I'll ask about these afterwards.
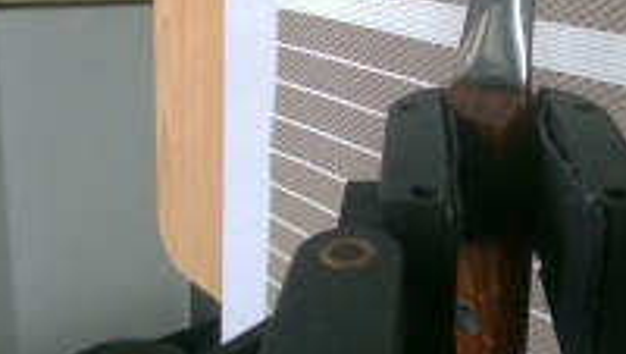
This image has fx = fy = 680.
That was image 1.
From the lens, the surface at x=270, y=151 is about 25.1 centimeters away.
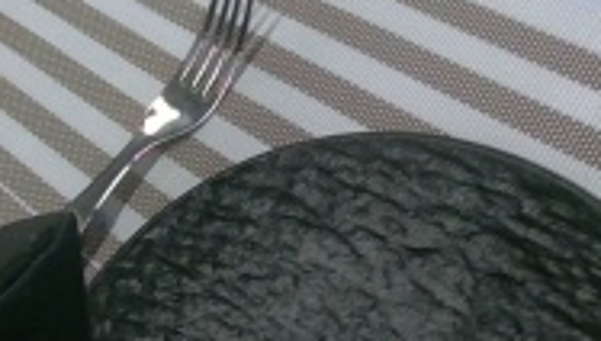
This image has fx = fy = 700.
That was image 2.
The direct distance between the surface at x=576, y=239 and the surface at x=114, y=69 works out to 18.9 centimeters.
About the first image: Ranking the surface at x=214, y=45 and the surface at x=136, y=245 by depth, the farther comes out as the surface at x=136, y=245.
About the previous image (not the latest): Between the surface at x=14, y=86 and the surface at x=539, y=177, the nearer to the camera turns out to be the surface at x=539, y=177.
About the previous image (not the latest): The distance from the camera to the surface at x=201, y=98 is 32.5 centimeters.
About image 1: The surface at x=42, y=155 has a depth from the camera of 125.0 centimeters.
